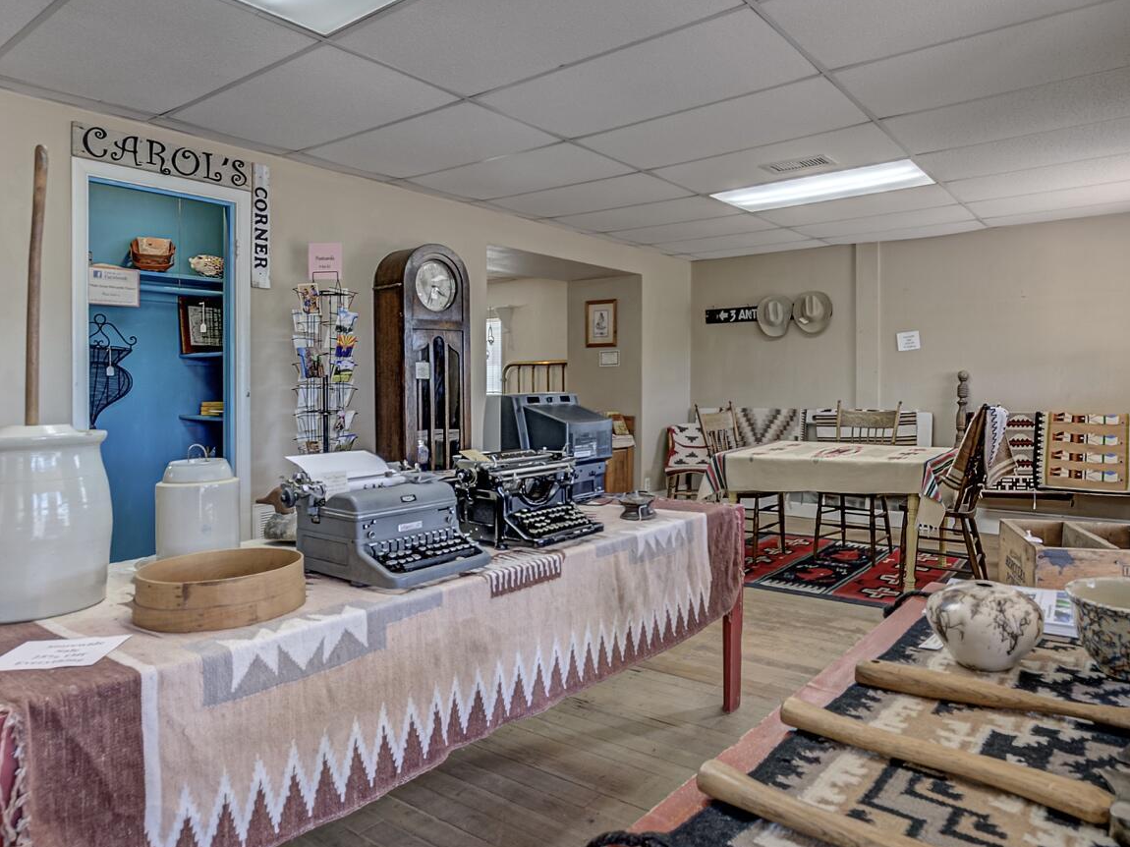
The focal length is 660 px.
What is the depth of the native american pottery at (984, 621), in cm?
112.0
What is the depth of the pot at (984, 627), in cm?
112.0
